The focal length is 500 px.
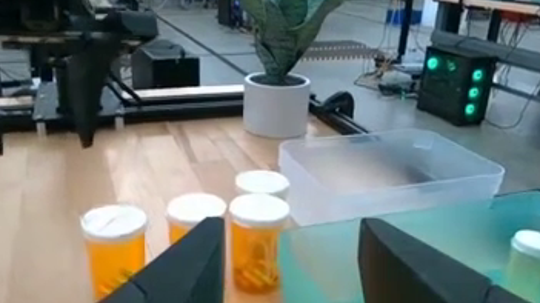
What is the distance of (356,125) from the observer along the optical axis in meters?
0.744

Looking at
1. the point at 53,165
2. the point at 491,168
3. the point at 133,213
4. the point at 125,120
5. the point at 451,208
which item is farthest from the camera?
the point at 125,120

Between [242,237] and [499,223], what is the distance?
0.231 metres

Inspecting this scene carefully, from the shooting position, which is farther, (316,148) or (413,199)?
(316,148)

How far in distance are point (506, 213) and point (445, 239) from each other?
64mm

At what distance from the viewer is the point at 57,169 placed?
59.2 cm

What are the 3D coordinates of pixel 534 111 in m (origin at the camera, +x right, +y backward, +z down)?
(1.985, -3.823, -0.299)

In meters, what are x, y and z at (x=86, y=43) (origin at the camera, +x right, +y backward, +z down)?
(-0.134, -0.355, -0.079)

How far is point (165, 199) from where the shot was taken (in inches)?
21.51

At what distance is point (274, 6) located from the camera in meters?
0.662

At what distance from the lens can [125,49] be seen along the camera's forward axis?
37.2 centimetres

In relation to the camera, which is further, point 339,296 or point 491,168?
point 491,168

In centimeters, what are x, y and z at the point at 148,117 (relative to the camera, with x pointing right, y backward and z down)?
(-19.3, -77.3, -5.3)

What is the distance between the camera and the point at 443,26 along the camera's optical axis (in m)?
3.760

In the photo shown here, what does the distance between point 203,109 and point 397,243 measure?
28.68 inches

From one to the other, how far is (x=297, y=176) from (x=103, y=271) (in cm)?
21.2

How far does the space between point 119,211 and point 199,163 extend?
0.947 feet

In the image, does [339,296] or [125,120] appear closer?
[339,296]

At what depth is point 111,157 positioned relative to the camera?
0.638m

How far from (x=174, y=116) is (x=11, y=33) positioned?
0.468m

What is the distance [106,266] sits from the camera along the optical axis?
0.334 metres

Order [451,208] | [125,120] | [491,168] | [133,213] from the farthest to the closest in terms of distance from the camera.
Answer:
[125,120] → [491,168] → [451,208] → [133,213]

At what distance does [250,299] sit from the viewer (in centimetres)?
39.6
